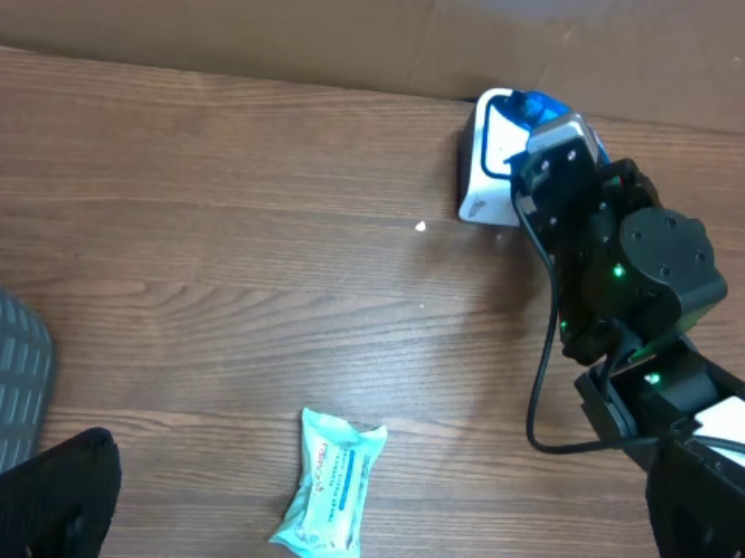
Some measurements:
> Would a 42 cm advance of the TCP along its approach vector fall short of the pale green wipes pack at pixel 318,532?
No
> Which horizontal and vertical shift centers the end effector on the pale green wipes pack at pixel 318,532 (centimeters)?
Left: 4.8 cm and down: 30.0 cm
